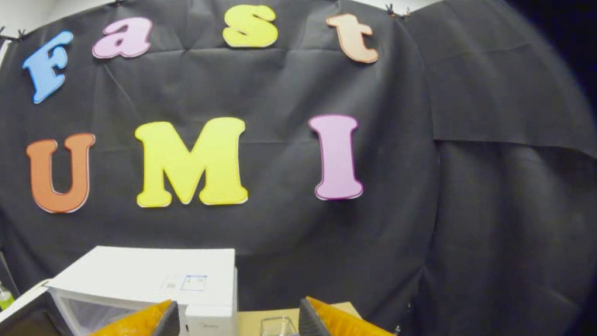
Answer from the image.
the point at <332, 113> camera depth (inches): 32.1
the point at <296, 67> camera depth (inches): 31.1
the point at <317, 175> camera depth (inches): 31.3
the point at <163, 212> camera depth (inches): 26.7
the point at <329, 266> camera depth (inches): 31.9
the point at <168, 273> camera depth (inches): 16.5
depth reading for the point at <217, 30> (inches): 28.5
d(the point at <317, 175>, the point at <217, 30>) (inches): 26.1
